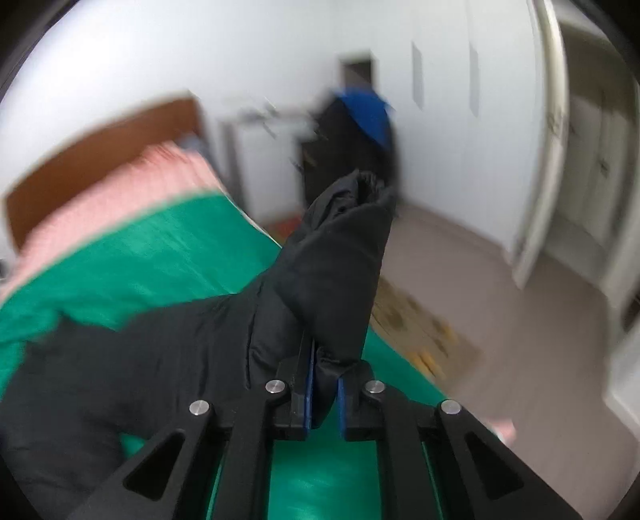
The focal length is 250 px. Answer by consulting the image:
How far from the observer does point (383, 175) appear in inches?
68.60

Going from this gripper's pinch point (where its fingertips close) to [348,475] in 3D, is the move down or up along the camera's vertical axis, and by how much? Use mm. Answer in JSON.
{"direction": "down", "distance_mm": 157}

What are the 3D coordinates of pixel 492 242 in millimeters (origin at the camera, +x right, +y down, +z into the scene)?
(1236, -237, 1459)

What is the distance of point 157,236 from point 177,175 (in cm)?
79.7

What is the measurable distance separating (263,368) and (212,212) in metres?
0.698

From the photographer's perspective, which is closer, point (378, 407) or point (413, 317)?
point (378, 407)

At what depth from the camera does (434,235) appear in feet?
5.433

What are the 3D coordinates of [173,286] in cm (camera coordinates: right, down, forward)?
(-28.6, 2.2, 41.0)

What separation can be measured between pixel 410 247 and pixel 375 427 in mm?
1607

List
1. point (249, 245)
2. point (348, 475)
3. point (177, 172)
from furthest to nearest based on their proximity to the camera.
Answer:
point (177, 172) → point (249, 245) → point (348, 475)

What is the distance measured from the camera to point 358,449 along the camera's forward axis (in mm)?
199

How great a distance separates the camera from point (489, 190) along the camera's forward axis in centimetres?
129.1

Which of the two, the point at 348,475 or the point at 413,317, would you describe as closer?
the point at 348,475

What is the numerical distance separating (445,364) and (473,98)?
1.588m

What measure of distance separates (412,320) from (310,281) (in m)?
1.096

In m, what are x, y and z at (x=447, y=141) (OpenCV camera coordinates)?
(0.882, -0.943, 1.370)

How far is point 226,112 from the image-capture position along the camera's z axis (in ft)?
5.174

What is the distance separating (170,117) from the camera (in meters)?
1.257

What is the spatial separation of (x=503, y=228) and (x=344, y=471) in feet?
5.673

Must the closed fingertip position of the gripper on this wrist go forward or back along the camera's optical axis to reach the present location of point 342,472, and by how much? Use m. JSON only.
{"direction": "forward", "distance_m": 0.052}

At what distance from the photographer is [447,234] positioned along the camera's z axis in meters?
1.669

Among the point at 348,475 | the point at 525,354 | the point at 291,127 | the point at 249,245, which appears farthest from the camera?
the point at 291,127

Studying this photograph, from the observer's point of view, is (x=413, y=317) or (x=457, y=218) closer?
(x=413, y=317)

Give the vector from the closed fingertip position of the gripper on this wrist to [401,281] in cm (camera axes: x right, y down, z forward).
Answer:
(42.8, -0.3, 116.0)

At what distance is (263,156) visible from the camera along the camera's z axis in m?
1.562

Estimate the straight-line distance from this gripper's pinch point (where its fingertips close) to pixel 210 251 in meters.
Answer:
0.453

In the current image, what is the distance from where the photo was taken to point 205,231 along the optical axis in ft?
1.910
